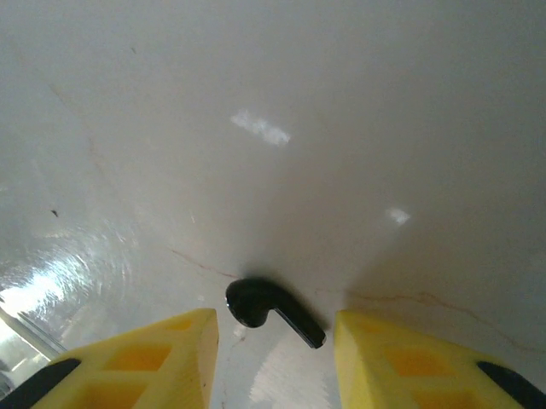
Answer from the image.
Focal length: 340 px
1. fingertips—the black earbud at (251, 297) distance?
1.0 centimetres
